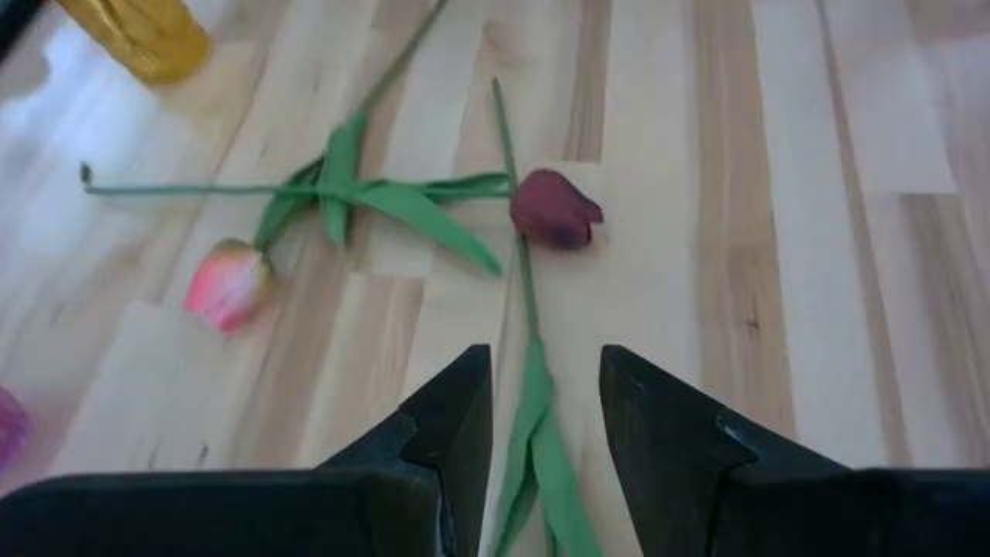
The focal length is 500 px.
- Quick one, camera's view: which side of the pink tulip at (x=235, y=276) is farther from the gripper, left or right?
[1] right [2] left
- [2]
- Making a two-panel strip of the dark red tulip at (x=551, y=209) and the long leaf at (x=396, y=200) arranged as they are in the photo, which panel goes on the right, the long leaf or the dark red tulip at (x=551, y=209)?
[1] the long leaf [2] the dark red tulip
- [2]
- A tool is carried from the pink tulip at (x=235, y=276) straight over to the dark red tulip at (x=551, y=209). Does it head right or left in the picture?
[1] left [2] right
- [2]
